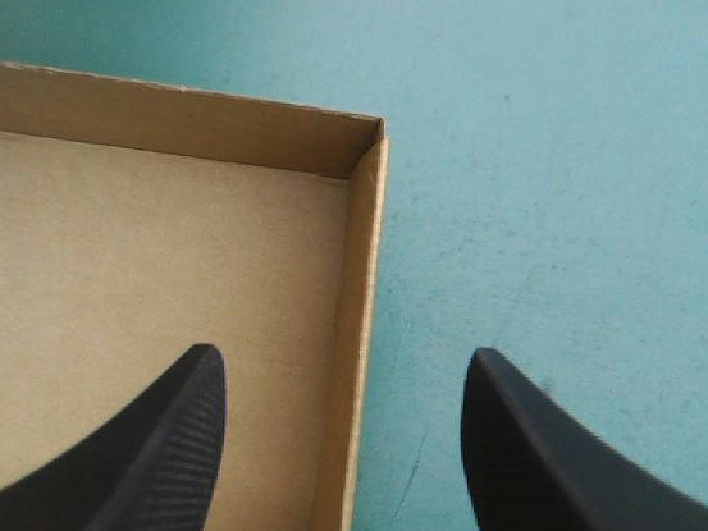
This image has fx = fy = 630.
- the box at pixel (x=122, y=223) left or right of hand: left
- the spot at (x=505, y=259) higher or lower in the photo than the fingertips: higher
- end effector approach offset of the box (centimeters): 17.7
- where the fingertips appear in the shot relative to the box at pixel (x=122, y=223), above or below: below
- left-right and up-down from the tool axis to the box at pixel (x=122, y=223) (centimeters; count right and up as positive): -10.4, -3.2
